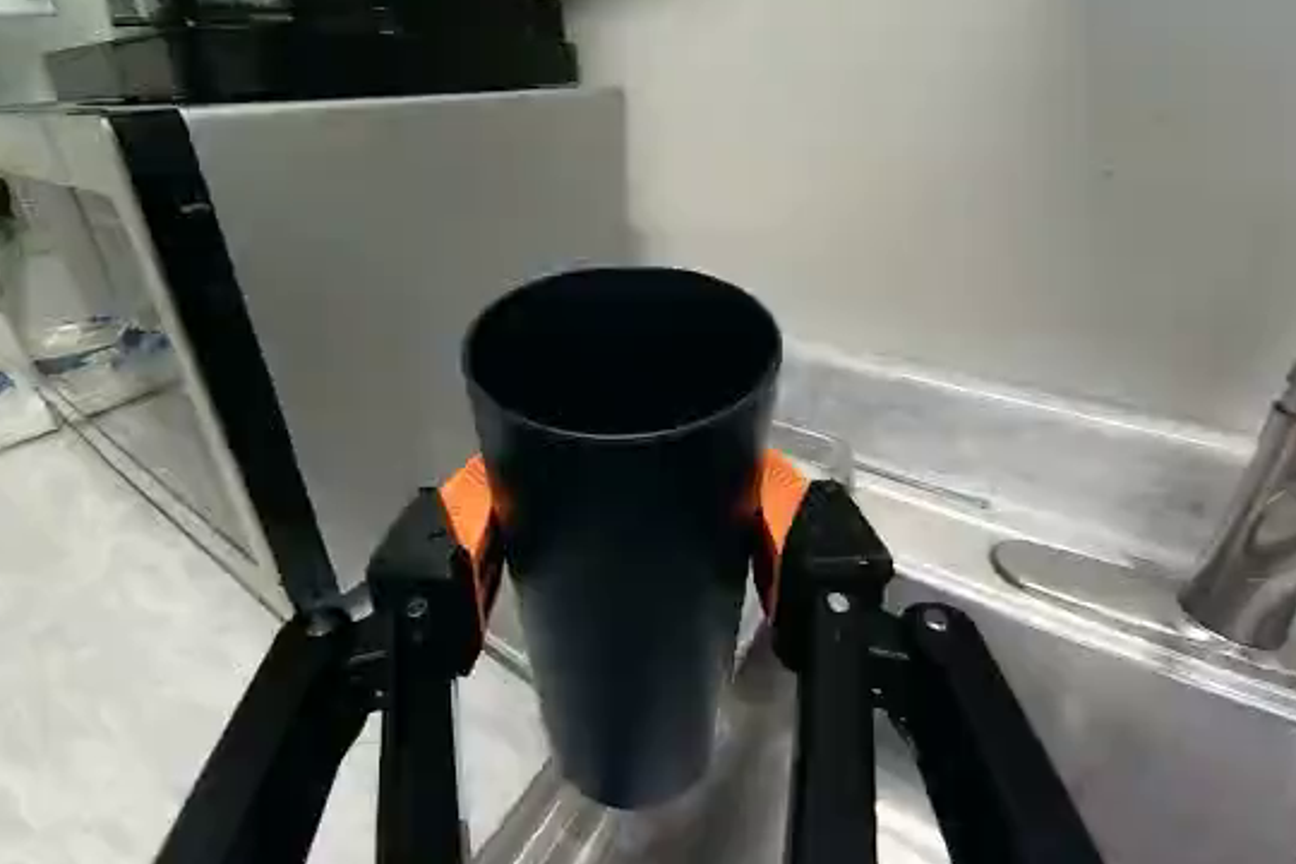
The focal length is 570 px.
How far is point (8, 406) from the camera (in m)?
0.579
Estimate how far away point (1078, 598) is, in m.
0.379
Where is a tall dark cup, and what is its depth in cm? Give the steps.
Pixel: (625, 382)
Edges: (621, 270), (621, 807)
Span in the image = 807 - 270 = 537 px
True span ~ 16.6 cm
Depth = focal length * true span / span in the image = 570 * 16.6 / 537 = 17.6 cm
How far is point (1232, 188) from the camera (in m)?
0.353
